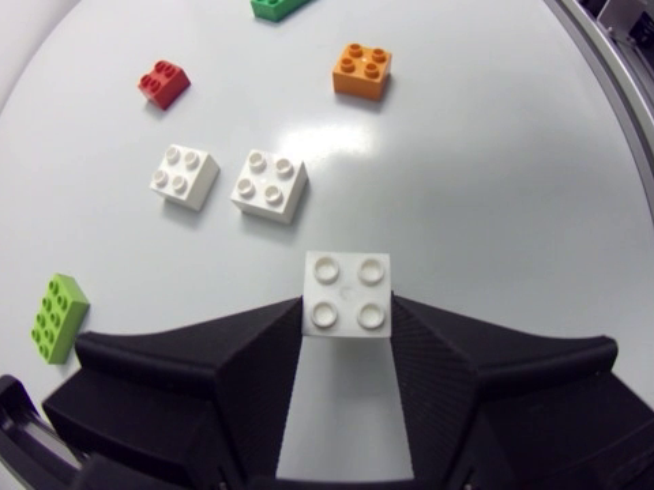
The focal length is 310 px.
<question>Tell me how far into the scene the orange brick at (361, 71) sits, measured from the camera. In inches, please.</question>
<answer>Maybe 6.7 inches.</answer>
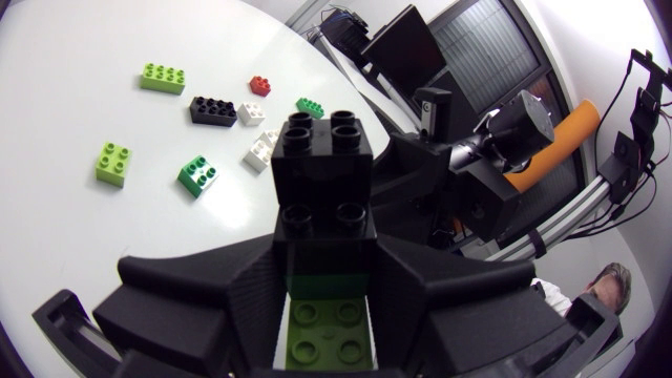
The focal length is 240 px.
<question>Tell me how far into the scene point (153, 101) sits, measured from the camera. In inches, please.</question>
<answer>Maybe 9.2 inches.</answer>
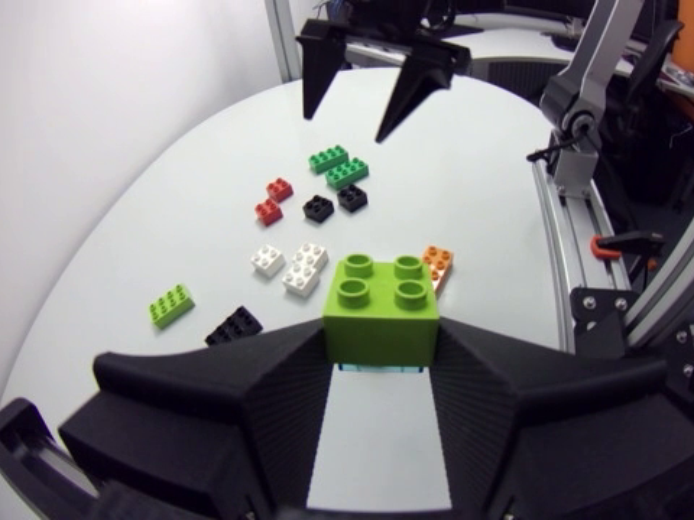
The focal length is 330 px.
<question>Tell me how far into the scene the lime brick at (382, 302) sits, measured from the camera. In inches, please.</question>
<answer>Maybe 3.6 inches.</answer>
